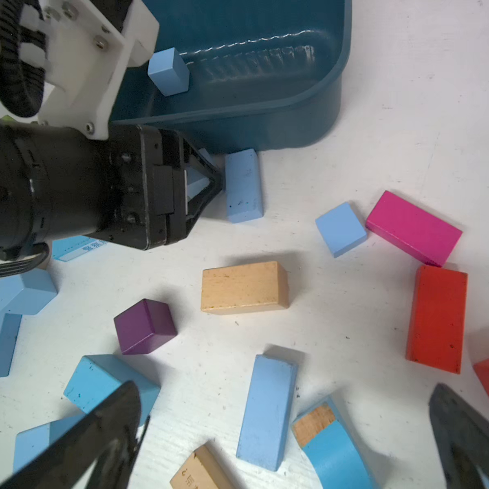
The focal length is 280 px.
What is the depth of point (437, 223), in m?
0.20
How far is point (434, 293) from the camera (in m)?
0.18
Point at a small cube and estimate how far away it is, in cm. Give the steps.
Location: (168, 72)
Endpoints: (149, 78), (187, 67)
Apparent span = √((187 − 149)² + (78 − 67)²) = 40 px
Real span ≈ 4.2 cm
Depth = focal length × real span / apparent span = 280 × 4.2 / 40 = 29.4 cm
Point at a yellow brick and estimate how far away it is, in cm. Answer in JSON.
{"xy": [245, 287], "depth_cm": 19.9}
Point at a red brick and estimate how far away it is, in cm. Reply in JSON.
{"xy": [435, 342], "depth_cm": 17.5}
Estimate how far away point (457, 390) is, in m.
0.18
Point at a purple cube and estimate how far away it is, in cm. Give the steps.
Location: (144, 323)
Endpoints: (137, 303), (152, 351)
Apparent span = √((152 − 137)² + (351 − 303)²) = 50 px
Real span ≈ 3.8 cm
Depth = focal length × real span / apparent span = 280 × 3.8 / 50 = 21.3 cm
